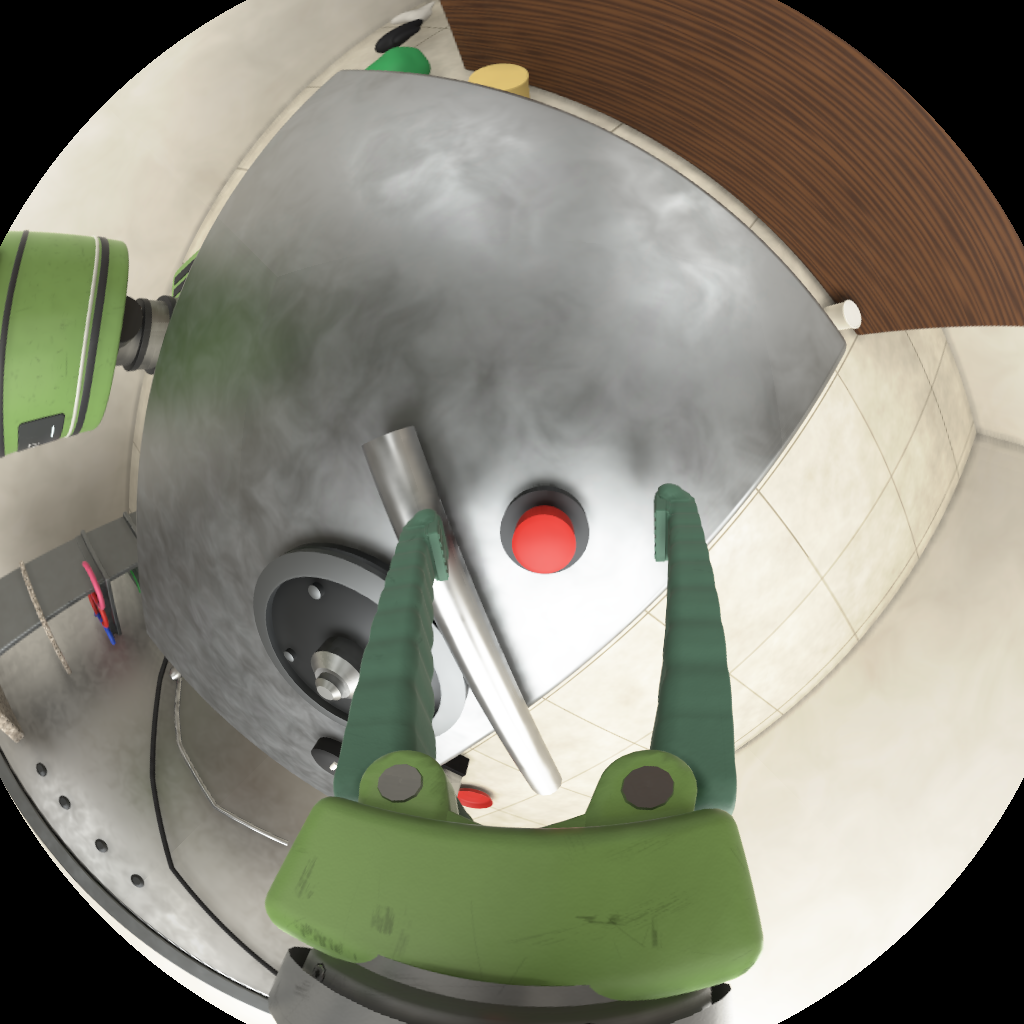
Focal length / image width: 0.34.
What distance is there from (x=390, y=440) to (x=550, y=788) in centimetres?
44.0

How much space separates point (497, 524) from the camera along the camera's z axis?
0.287 metres

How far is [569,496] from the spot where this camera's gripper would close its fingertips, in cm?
3.9

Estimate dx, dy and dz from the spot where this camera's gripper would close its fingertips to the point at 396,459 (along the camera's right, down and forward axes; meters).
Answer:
(-0.107, -0.046, 0.005)

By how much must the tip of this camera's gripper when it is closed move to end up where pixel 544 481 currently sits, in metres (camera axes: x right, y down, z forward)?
(0.001, -0.032, 0.039)

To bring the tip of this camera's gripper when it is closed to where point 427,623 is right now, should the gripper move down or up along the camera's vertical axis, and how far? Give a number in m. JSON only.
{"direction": "down", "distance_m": 0.038}

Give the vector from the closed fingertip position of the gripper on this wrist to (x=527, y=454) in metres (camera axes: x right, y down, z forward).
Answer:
(-0.013, -0.053, 0.034)

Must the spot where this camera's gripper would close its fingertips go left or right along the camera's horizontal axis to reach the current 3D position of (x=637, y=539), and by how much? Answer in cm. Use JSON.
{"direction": "right", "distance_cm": 8.0}

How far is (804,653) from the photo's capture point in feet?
3.855

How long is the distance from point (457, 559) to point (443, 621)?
0.054 metres

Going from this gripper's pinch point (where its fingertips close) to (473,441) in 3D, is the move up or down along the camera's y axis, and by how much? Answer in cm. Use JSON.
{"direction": "up", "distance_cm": 6.4}

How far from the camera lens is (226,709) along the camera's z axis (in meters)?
0.495

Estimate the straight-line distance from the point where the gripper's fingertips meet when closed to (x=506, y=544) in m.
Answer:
0.054

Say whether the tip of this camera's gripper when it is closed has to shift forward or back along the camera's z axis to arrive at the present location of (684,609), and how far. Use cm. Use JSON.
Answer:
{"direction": "back", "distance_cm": 13.6}

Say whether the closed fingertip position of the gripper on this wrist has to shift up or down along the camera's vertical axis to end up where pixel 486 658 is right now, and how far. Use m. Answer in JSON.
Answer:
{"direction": "down", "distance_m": 0.119}

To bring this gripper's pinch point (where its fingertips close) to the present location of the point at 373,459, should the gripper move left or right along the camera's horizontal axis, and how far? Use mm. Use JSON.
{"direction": "left", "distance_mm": 125}

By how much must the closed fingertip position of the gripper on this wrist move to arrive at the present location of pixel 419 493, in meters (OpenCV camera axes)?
(-0.092, -0.022, 0.015)

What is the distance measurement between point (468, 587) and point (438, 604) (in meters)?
0.028

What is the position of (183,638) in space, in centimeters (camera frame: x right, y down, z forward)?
(-65.6, 25.3, 44.0)

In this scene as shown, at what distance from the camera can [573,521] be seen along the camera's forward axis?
10.35 inches
